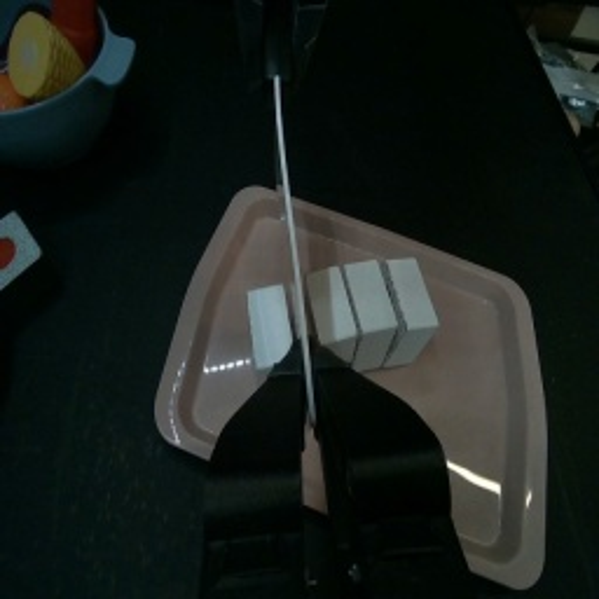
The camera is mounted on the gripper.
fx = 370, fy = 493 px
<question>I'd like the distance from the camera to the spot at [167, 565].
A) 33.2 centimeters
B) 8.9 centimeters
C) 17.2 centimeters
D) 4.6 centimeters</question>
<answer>C</answer>
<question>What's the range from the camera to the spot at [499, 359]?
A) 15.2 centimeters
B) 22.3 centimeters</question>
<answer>B</answer>
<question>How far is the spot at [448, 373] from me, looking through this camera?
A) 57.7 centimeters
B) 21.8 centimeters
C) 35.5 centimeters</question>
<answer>B</answer>
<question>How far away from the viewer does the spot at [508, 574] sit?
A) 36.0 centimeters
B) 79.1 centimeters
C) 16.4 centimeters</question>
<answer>C</answer>
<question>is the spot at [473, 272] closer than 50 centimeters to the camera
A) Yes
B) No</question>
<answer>A</answer>
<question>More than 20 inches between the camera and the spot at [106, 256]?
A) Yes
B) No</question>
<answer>B</answer>
